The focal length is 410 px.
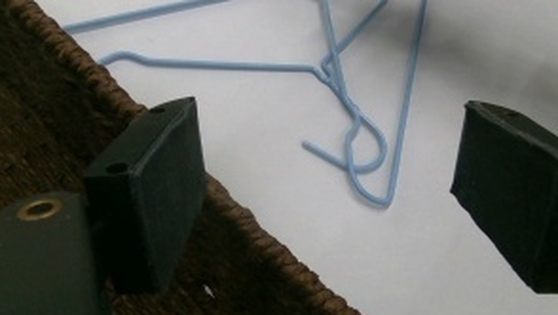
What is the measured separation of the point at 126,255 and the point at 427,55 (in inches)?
13.94

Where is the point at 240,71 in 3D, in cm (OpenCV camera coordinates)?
(-2.9, -6.6, 32.0)

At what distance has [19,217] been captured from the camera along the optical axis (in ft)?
0.253

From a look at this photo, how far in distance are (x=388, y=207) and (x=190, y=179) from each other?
0.201m

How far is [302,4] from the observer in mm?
377

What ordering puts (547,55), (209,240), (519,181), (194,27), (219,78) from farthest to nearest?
(547,55)
(194,27)
(219,78)
(209,240)
(519,181)

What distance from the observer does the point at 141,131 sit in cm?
9.4

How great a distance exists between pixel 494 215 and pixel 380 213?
0.607 feet

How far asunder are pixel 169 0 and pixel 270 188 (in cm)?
18.7

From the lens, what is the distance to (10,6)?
157 mm

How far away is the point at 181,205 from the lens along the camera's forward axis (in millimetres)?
98

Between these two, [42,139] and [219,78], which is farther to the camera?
[219,78]

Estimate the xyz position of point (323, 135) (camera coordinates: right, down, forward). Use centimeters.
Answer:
(3.3, -1.6, 30.1)

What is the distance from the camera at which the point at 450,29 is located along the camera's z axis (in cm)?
40.1

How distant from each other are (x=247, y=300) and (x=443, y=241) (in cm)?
16.4

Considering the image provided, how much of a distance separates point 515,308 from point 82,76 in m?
0.276

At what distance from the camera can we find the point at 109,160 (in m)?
0.082

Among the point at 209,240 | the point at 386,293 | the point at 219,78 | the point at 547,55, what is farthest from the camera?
the point at 547,55

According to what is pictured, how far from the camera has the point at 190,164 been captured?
0.346ft

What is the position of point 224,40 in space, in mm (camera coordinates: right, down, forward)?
(-42, -93, 334)

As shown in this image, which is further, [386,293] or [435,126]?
[435,126]

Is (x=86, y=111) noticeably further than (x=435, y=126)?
No

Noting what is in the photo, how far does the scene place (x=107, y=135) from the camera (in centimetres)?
17.1
